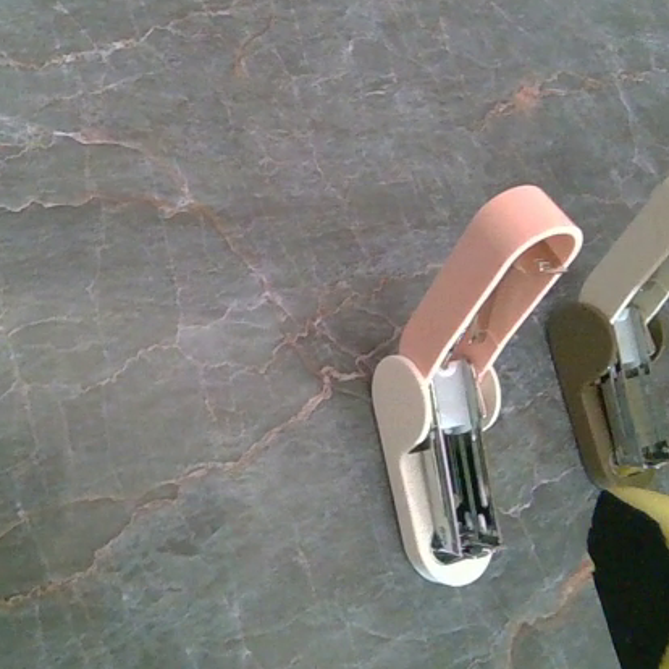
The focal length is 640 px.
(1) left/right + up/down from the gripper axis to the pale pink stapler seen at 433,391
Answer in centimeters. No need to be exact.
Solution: right by 4 cm and down by 3 cm
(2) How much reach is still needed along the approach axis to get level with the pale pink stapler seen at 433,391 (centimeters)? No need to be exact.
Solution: 8 cm
